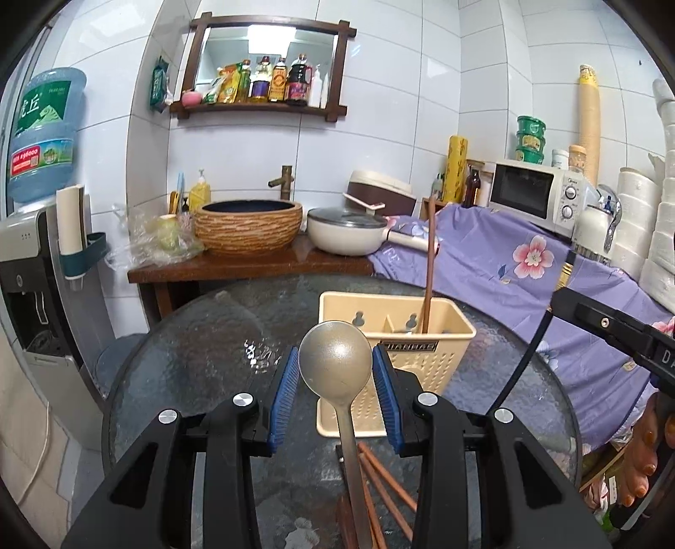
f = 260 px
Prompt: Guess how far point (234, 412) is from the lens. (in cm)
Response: 6.9

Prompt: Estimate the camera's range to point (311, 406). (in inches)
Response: 12.1

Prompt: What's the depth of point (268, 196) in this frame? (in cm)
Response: 107.8

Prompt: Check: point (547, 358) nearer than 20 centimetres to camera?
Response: No.

